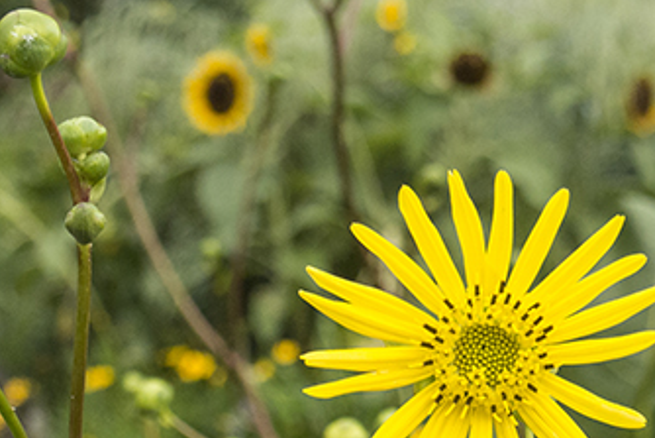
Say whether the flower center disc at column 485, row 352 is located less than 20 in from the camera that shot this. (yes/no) Yes
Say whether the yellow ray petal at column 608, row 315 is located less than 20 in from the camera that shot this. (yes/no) Yes
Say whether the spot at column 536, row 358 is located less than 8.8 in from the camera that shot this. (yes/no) No
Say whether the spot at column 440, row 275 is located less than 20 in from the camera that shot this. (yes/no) Yes
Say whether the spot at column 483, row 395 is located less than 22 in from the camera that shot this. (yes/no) Yes
